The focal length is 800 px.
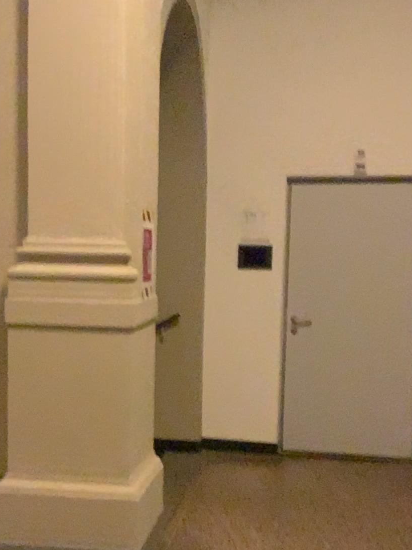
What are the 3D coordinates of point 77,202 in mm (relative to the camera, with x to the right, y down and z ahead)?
(-517, -290, 3237)

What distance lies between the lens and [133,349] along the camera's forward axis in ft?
10.4

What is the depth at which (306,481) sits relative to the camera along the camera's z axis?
4.85 metres

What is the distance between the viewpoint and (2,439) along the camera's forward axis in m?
3.39

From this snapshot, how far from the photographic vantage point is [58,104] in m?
3.25

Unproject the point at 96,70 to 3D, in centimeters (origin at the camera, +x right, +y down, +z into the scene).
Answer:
(-43, -80, 322)

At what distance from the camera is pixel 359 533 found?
4.09 m

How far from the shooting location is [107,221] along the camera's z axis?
127 inches

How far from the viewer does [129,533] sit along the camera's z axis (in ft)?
10.5

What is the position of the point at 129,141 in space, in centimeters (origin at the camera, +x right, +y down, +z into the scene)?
(-30, -52, 322)

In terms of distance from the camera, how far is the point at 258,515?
4.27 metres

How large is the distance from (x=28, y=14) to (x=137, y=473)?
1891 millimetres

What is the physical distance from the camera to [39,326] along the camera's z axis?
3214mm
